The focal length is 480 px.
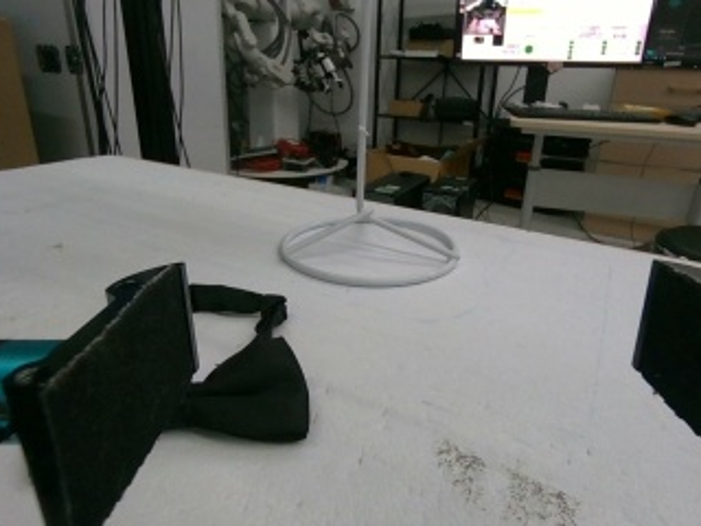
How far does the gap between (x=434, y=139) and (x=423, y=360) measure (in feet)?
10.254

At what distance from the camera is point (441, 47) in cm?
292.2

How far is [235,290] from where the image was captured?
0.899ft

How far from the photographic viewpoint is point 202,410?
185mm

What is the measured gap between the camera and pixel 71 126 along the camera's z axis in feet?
6.955

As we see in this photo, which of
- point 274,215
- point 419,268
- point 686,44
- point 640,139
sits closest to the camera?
point 419,268

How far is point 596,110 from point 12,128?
6.761 feet

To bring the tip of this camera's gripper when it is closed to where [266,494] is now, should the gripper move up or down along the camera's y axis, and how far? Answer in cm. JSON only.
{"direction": "down", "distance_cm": 7.2}

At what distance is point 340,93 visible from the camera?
335.3 cm

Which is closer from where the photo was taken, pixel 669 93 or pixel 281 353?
pixel 281 353

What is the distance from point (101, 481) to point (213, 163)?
2764 millimetres

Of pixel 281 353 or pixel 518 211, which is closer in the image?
pixel 281 353

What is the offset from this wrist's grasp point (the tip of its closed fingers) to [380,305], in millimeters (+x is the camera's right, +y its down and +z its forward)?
(6, 19, 176)

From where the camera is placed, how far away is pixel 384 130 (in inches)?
132.24

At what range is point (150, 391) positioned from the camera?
0.078 metres

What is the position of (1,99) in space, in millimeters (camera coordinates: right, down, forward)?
(-1270, -594, 1753)

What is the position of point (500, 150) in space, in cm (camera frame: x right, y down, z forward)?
(86.4, -64.9, 271.0)

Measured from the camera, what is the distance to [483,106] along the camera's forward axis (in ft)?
9.779

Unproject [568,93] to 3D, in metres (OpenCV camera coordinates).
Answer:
(1.254, -0.976, 2.687)

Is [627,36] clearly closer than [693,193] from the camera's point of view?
Yes

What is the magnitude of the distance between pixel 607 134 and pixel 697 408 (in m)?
1.401

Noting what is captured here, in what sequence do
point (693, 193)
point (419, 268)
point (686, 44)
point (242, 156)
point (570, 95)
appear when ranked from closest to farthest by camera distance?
point (419, 268)
point (686, 44)
point (693, 193)
point (570, 95)
point (242, 156)

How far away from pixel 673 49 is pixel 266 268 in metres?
1.709

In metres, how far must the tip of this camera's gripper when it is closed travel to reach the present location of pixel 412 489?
0.089

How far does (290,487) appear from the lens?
16.5 centimetres

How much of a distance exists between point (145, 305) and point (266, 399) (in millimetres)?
118

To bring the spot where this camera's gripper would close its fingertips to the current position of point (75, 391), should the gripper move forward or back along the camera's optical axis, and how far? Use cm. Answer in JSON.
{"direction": "back", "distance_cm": 5.2}
